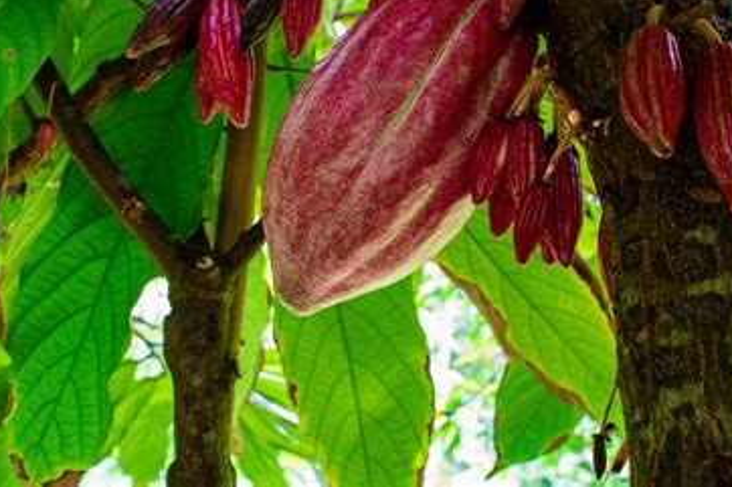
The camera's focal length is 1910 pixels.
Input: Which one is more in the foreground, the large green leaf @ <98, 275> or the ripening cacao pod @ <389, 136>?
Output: ripening cacao pod
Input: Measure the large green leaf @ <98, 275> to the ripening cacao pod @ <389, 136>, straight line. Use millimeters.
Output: 381
